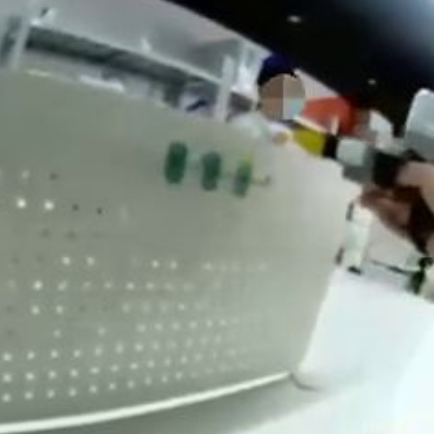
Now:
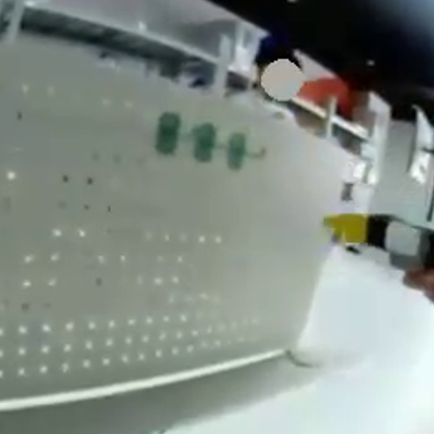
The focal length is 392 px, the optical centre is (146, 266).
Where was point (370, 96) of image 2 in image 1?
[371, 114]
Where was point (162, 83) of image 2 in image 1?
[166, 105]
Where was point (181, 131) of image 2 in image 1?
[188, 160]
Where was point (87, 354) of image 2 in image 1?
[93, 378]
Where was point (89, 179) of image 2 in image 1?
[97, 206]
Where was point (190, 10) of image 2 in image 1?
[193, 30]
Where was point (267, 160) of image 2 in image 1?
[272, 188]
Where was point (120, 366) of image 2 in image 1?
[126, 391]
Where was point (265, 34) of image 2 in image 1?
[268, 53]
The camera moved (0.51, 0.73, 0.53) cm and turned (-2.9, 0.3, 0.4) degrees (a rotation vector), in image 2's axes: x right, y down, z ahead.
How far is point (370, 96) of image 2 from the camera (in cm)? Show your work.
Same point in image 1: (371, 114)
Lens distortion: too large to triangulate
Depth by eye ~ 397.0 cm
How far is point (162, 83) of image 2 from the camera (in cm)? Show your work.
Same point in image 1: (166, 105)
Lens distortion: too large to triangulate
Depth by eye ~ 36.4 cm
